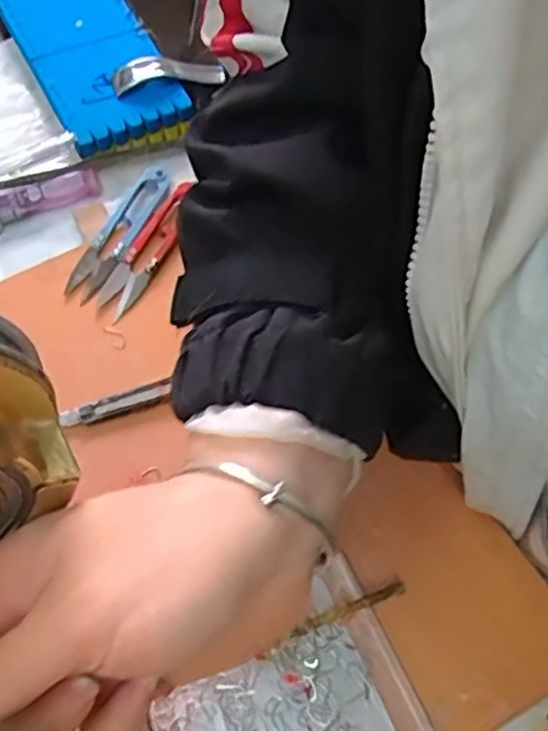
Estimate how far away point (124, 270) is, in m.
0.402
